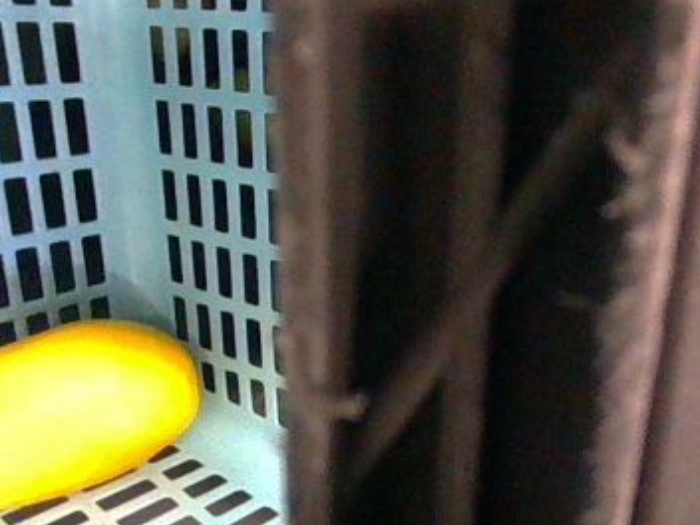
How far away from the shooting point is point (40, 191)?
314mm

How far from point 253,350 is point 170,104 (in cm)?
9.7

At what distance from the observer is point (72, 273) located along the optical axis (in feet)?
1.082

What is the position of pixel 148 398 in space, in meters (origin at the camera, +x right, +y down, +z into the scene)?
(-0.076, 0.052, 0.306)

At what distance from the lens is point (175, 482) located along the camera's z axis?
0.984ft

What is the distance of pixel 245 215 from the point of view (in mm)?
302

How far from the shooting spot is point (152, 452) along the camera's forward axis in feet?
1.028

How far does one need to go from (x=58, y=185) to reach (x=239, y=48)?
0.092 metres

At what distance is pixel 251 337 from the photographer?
31.1 cm

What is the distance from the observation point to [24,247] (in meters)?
0.314

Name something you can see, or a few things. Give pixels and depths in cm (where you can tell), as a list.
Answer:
- mango (34,414): 28.4 cm
- handle (589,350)

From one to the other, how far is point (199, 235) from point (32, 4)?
9.6 cm

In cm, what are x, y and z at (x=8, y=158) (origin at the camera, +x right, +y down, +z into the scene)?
(-12.2, -3.6, 30.4)

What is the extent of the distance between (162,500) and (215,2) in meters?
0.175

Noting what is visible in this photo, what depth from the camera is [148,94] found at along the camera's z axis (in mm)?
316
